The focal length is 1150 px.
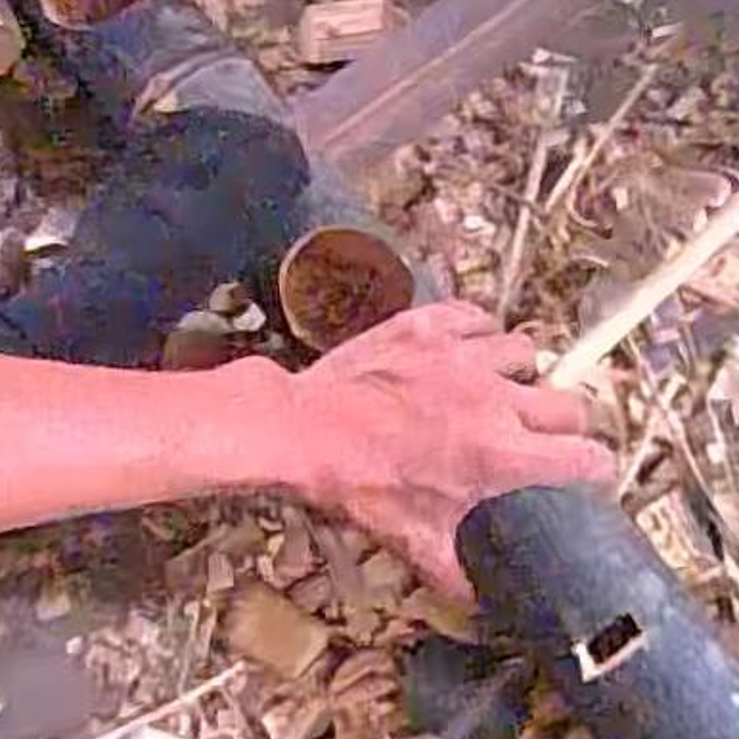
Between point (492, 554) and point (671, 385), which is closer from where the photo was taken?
point (492, 554)

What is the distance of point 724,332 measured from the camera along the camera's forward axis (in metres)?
0.56

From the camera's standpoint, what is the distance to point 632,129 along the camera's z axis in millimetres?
586

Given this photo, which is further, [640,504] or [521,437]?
[640,504]

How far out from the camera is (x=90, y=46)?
60.5cm

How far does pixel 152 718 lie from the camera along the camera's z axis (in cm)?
56.2

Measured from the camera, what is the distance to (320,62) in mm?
623

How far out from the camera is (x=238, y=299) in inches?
23.03

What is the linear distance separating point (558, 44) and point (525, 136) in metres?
0.06

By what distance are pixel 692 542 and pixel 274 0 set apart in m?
0.37

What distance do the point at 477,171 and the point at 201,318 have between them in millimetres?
158

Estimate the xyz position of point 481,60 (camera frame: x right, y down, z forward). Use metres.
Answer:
(0.057, -0.159, 0.573)

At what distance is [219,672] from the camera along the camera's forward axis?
56.4 cm

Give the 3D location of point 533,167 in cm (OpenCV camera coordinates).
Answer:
(8.5, -10.5, 58.4)

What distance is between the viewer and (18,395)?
1.304 ft

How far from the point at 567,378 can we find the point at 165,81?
24.5cm

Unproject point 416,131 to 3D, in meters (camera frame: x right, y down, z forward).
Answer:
(0.024, -0.123, 0.583)

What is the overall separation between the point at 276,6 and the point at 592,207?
214mm

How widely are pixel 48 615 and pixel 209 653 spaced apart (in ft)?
0.25

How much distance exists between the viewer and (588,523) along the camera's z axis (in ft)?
1.61

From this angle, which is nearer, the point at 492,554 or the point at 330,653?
the point at 492,554
